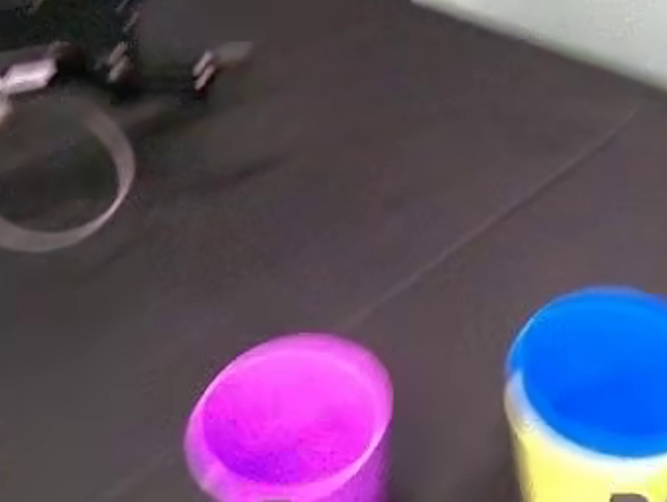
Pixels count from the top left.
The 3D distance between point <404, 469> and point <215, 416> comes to 10.0 cm.
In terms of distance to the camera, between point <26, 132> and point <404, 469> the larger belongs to point <26, 132>.
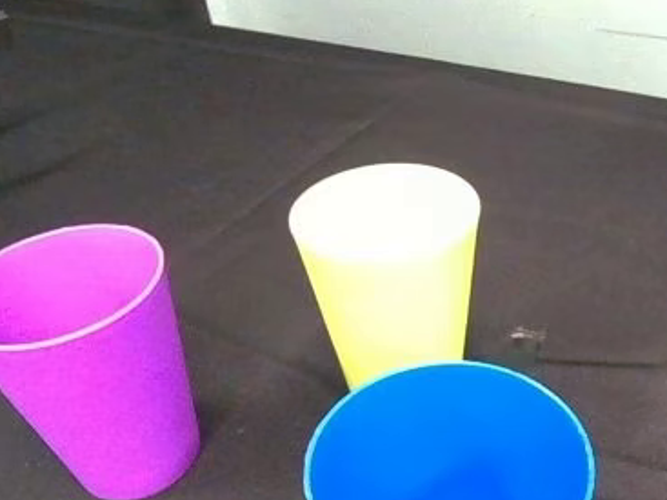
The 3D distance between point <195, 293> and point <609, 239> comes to 21.0 cm.
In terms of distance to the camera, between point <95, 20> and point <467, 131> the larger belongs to point <95, 20>.
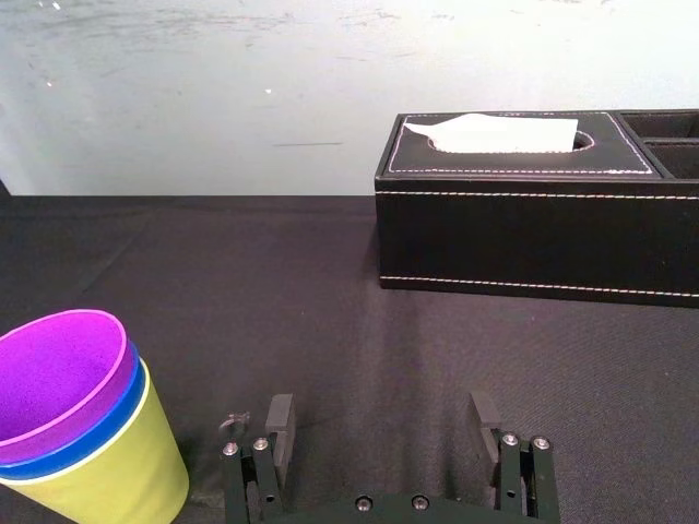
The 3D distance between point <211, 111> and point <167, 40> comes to 11.8 cm.
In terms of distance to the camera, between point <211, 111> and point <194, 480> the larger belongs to point <211, 111>.
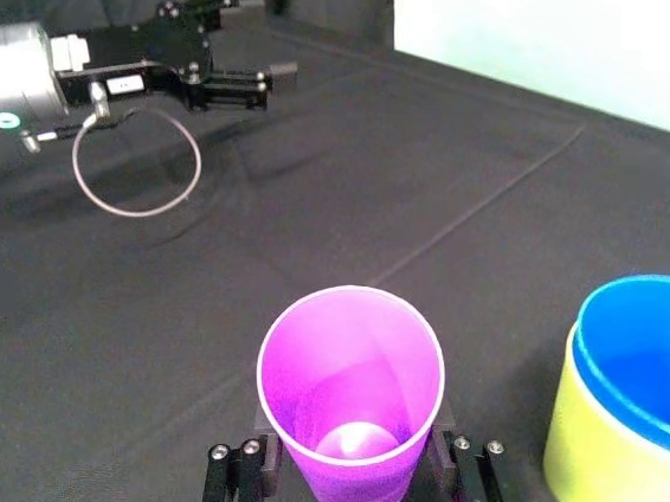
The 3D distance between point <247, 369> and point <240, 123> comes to 30.8 cm.
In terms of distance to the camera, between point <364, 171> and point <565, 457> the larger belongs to point <364, 171>.
